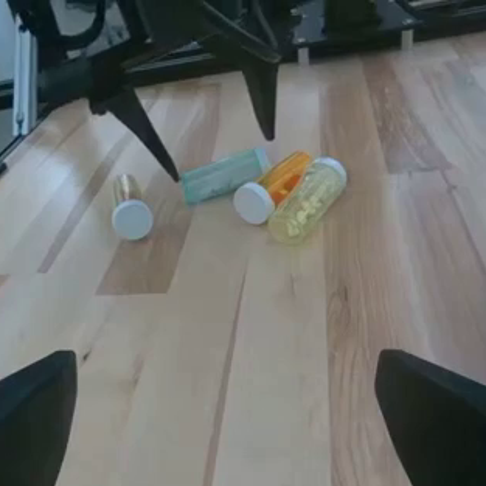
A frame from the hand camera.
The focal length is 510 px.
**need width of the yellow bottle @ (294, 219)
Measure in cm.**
Roughly 2.4 centimetres

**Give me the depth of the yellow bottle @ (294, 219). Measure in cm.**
Roughly 30.5 centimetres

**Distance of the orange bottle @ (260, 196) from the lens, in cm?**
Roughly 31.0 centimetres

